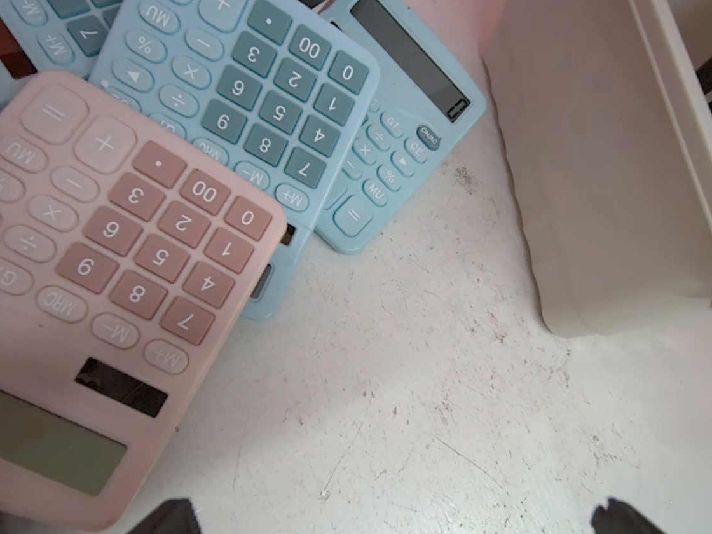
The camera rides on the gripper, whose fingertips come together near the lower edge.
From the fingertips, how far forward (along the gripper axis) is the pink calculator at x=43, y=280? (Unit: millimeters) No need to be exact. 88 mm
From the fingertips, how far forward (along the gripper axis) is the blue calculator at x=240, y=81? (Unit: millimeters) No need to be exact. 165 mm
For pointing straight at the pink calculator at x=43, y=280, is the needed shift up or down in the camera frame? Up
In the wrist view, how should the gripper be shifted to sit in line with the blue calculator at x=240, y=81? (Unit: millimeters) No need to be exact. Left: 73 mm; up: 77 mm
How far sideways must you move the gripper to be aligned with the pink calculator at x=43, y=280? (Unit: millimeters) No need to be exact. Left: 136 mm
